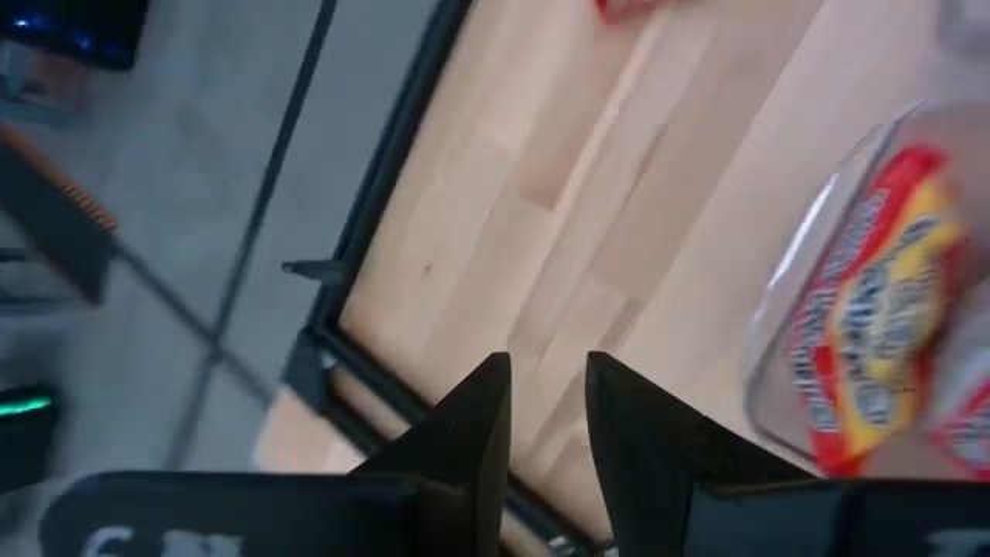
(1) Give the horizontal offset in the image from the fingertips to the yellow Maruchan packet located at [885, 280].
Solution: right 15.4 cm
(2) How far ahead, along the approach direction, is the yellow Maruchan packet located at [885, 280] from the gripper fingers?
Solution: 10.3 cm
